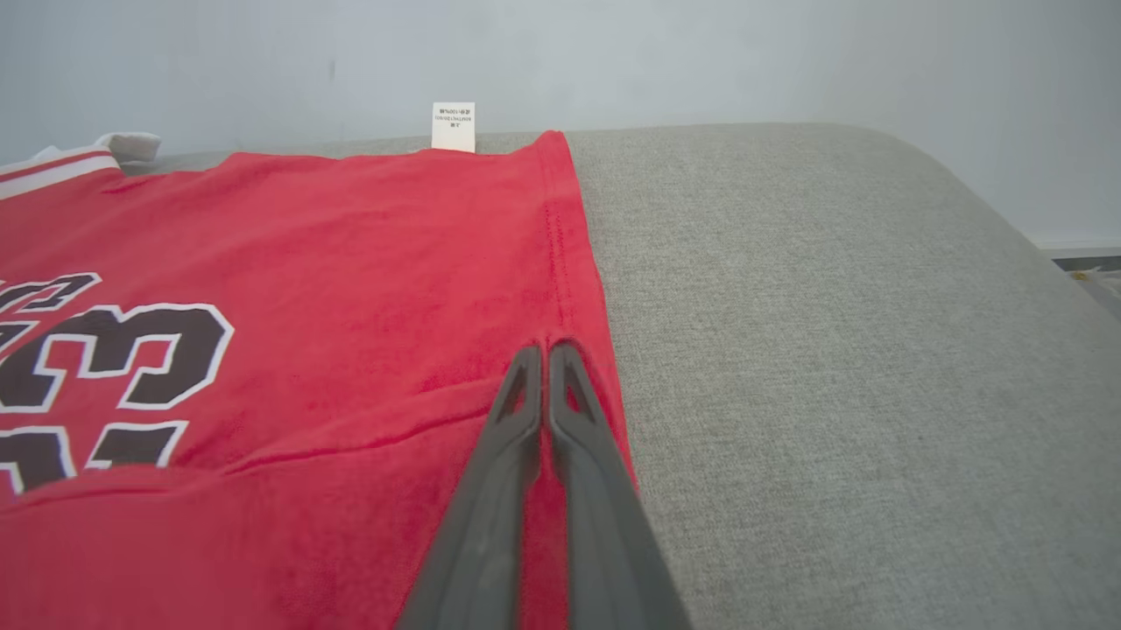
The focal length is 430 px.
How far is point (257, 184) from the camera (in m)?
0.23
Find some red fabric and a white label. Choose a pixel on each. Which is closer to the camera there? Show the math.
Red fabric: at (387, 268), depth ≈ 18.7 cm
White label: at (453, 115), depth ≈ 25.6 cm
Compare the depths: 18.7 < 25.6
Closer to the camera: red fabric
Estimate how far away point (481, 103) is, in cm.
41.5
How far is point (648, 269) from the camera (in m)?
0.19
